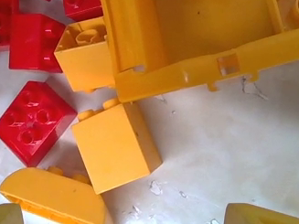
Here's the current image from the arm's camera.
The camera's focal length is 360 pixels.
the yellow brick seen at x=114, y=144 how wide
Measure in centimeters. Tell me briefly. Maybe 4.1 centimetres.
